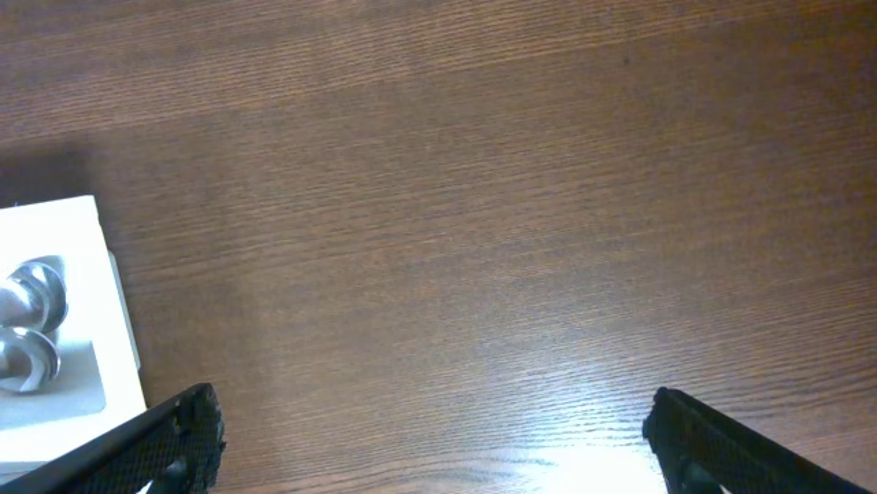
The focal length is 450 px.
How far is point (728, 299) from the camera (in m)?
0.30
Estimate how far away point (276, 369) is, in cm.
29.2
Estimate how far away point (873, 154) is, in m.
0.30
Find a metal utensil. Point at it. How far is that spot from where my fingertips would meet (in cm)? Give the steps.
Where the fingertips would meet: at (433, 408), depth ≈ 9.5 cm
Metal utensil: at (29, 351), depth ≈ 24.8 cm
Ahead = object depth - fingertip depth = 24.8 - 9.5 = 15.3 cm
Right of the fingertips ≈ -22.8 cm
Down from the fingertips ≈ 2.5 cm
Distance = √(ahead² + right² + down²) = √(15.3² + (-22.8)² + 2.5²) = 27.6 cm
